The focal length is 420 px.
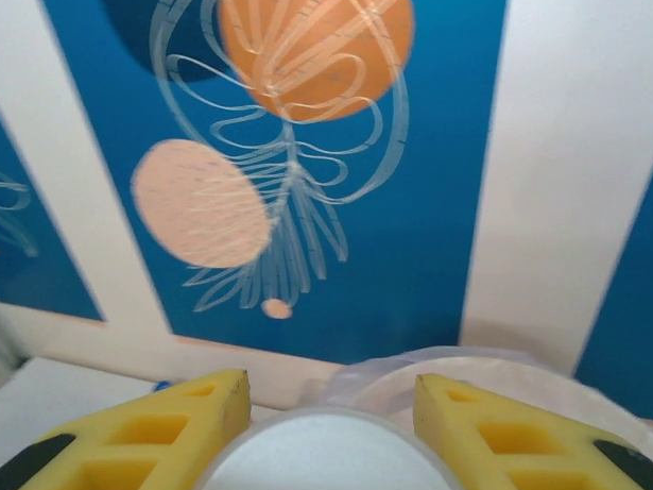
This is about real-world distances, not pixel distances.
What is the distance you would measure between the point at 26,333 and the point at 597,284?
2.973 feet

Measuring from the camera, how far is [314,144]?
1.290 feet

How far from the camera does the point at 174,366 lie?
686mm

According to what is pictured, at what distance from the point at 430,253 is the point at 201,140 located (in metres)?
0.261

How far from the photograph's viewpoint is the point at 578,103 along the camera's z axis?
31.4 centimetres

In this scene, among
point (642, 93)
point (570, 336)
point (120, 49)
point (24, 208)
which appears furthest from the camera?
point (24, 208)

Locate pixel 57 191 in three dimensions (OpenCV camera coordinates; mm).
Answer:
(-344, -68, 528)

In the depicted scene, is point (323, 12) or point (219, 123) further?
point (219, 123)

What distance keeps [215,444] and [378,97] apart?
330mm

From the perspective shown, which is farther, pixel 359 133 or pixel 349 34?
pixel 359 133

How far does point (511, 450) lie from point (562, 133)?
323 millimetres

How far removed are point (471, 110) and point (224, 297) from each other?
0.379m

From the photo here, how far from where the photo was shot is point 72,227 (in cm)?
56.2

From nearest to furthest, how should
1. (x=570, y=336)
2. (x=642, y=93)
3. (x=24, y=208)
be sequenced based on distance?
(x=642, y=93), (x=570, y=336), (x=24, y=208)

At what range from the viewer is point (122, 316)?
0.649 meters

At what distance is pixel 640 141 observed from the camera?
0.316 metres

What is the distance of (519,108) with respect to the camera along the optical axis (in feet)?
1.072

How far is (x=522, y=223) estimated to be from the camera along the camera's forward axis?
0.380 meters

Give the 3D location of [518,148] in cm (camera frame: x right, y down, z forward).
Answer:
(15.9, -8.0, 34.4)

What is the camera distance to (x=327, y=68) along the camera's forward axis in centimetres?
35.1

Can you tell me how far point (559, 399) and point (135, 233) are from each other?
1.624ft

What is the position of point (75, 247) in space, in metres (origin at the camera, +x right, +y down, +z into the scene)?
(-0.353, 0.003, 0.582)

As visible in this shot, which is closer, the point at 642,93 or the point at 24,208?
the point at 642,93
